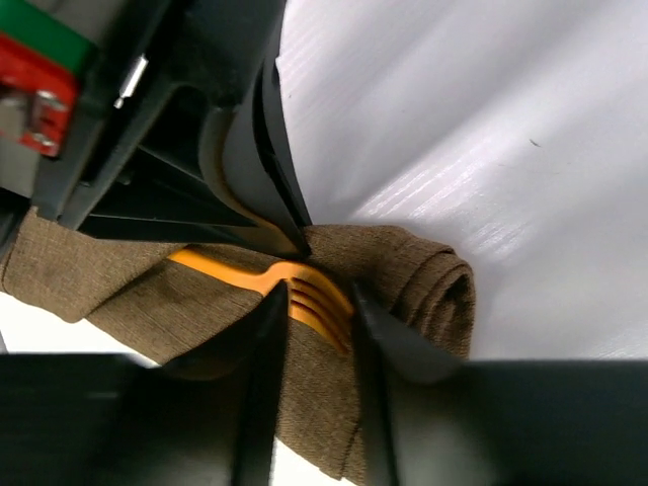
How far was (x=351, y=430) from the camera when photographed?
0.131 metres

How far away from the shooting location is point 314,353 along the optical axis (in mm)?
144

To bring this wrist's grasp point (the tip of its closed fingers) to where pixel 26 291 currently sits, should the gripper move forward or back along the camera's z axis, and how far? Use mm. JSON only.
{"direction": "forward", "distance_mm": 71}

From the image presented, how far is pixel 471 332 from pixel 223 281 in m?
0.101

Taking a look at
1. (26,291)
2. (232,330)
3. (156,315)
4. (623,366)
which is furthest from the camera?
(26,291)

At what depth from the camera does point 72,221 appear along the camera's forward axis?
0.342 ft

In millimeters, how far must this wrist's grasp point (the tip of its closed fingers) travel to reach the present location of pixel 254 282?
28

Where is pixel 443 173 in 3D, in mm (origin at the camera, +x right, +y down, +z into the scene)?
(42, -24, 139)

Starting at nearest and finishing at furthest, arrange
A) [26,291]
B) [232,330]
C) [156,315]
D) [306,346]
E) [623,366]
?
[623,366] → [232,330] → [306,346] → [156,315] → [26,291]

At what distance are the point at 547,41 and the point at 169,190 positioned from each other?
0.408ft

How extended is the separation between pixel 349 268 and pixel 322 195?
0.039 m

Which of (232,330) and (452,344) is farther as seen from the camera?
(452,344)

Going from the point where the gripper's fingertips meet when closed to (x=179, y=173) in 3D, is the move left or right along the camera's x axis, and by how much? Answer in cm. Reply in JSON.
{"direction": "left", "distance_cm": 3.6}

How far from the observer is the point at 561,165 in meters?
0.122

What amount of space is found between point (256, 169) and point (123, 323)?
0.446 ft

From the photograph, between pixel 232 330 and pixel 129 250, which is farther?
pixel 129 250

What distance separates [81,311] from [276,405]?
5.76 inches

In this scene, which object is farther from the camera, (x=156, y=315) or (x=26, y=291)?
(x=26, y=291)

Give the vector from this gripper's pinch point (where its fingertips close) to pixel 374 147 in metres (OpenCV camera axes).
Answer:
(0.021, -0.054, 0.002)

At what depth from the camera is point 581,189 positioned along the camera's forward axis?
12.0cm

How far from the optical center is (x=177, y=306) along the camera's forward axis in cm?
17.8

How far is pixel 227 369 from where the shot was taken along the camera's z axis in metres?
0.070

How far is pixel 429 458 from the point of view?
5.0cm

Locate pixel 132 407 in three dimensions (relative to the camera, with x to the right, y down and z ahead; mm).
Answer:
(-18, 15, 36)

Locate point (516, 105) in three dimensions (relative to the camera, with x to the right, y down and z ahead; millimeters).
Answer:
(62, -44, 128)

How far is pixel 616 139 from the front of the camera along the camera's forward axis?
11.5cm

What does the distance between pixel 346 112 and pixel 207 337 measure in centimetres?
10.9
